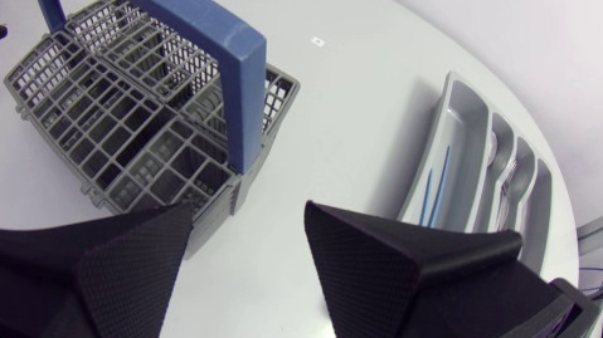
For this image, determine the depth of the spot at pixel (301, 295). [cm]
25.9 cm.

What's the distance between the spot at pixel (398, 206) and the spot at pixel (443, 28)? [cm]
45.0 cm.

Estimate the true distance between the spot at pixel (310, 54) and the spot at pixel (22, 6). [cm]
58.6 cm.

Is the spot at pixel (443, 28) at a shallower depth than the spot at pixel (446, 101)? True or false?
False.

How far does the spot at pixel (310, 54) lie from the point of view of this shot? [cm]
38.1 cm.

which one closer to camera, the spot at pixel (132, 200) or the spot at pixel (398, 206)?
The spot at pixel (132, 200).

